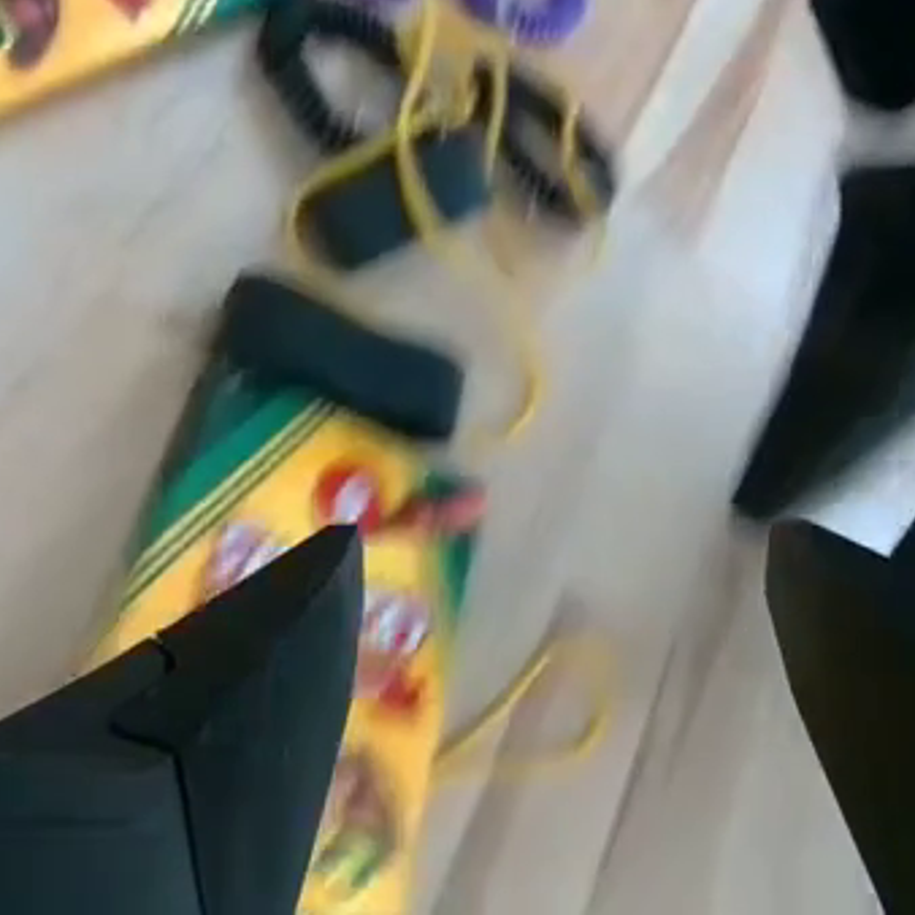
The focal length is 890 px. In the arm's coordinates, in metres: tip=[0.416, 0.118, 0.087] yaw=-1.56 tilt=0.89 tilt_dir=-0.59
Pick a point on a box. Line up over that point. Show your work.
Box: pixel (277, 504)
Spot straight below the gripper: (285, 640)
Offset right in the image ~ -0.010 m
Offset up in the image ~ 0.024 m
Image right, in the arm's axes = (cos(yaw), sin(yaw)) = (cos(-1.56), sin(-1.56)) = (0.011, -1.000)
Image up, in the arm's axes = (-sin(yaw), cos(yaw)) = (1.000, 0.011)
Move = offset right * image right + offset up * image up = -0.010 * (0.011, -1.000) + 0.024 * (1.000, 0.011) = (0.024, 0.010) m
Target = tip + move = (0.416, 0.118) + (0.024, 0.010) = (0.440, 0.128) m
Length of the move = sqrt(0.024**2 + 0.010**2) = 0.026 m
Lined up before the move (within 0.02 m)? 0.026 >= 0.02, so no
